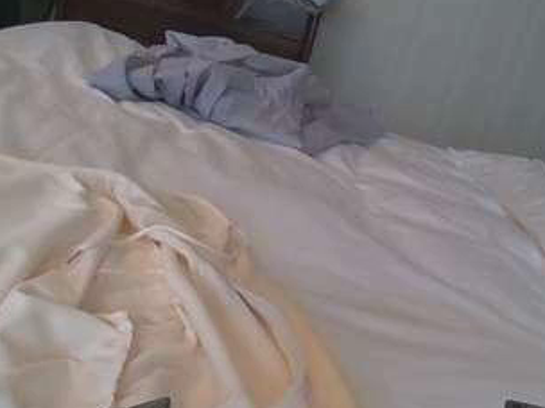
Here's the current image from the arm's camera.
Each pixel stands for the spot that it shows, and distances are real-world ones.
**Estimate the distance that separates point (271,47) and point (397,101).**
0.82 m

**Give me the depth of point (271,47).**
3.16 m

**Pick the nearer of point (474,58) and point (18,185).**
point (18,185)

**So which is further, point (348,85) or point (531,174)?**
point (348,85)

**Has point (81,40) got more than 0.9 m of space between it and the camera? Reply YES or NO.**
YES

